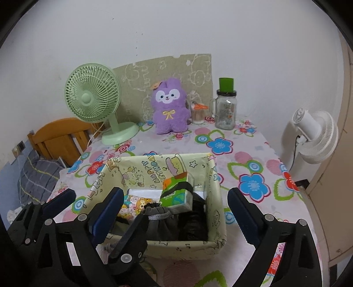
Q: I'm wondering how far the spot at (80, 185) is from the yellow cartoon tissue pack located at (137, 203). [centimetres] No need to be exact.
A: Close to 25 cm.
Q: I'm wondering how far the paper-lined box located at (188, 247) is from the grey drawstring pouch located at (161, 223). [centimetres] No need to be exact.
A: Close to 6 cm.
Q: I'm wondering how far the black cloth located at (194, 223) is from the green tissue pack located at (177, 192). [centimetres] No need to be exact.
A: Close to 6 cm.
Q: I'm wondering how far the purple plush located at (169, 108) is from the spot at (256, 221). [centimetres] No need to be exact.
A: Close to 45 cm.
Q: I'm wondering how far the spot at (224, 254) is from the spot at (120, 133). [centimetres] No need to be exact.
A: Close to 51 cm.
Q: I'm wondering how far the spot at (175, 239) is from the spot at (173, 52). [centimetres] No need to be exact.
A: Close to 59 cm.
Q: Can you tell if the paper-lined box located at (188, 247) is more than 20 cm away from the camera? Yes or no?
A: no
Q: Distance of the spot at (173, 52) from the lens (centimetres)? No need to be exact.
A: 44 cm or so.
